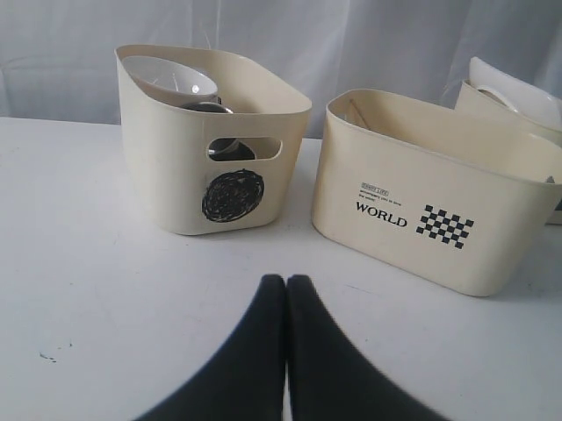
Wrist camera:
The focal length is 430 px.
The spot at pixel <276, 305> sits 0.10 metres from the camera.
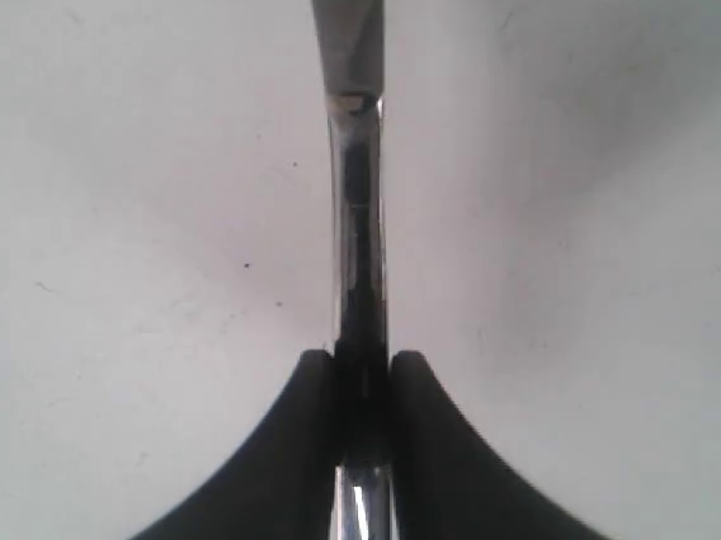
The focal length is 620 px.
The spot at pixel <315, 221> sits 0.15 metres from the camera.
